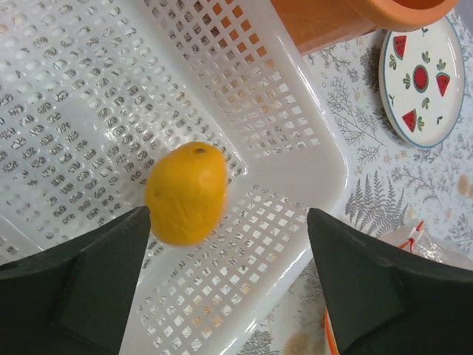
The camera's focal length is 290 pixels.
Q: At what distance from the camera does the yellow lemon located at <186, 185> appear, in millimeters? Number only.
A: 197
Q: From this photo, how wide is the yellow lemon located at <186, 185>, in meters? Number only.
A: 0.059
